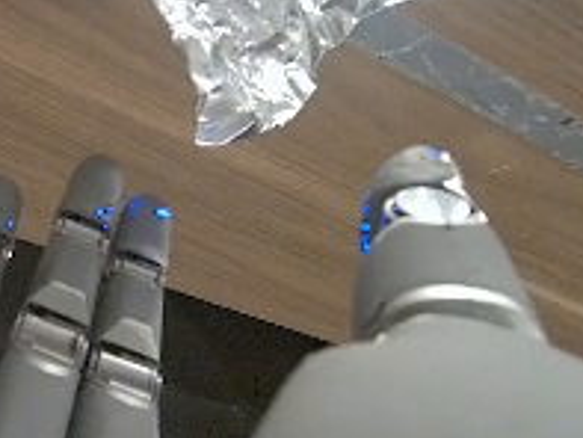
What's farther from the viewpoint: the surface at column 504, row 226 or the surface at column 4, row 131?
the surface at column 504, row 226
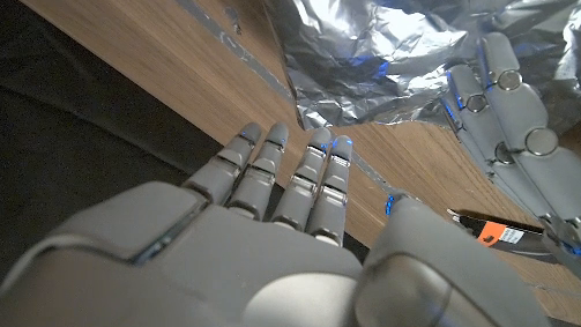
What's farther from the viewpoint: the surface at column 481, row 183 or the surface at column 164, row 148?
the surface at column 164, row 148
